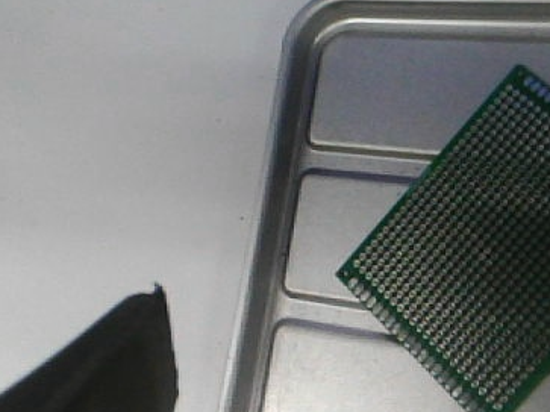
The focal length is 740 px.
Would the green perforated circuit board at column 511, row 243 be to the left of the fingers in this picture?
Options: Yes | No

No

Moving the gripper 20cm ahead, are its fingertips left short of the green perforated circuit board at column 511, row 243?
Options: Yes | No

No

